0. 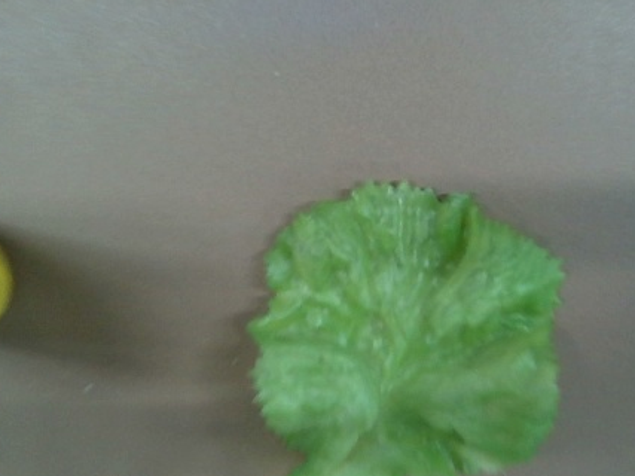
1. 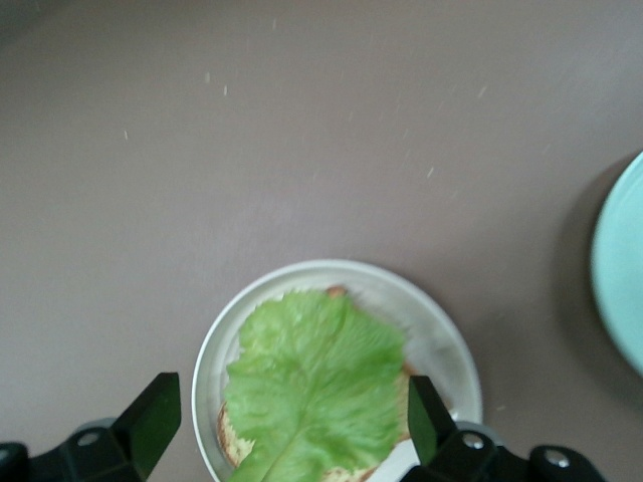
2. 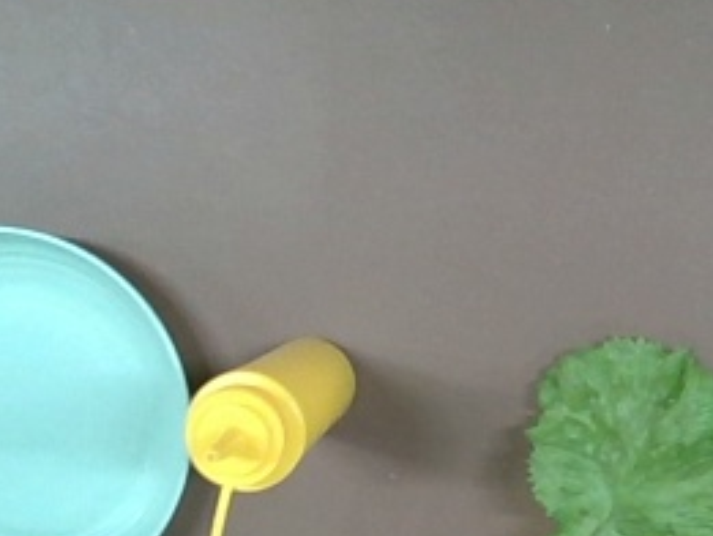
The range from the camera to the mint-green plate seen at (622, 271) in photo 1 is 251 mm.
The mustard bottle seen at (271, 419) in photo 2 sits 403 mm from the camera.
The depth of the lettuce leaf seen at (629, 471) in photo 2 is 513 mm.
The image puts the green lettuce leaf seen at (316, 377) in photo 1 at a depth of 257 mm.
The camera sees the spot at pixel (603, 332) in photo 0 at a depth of 220 mm.
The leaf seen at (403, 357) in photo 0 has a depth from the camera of 211 mm.
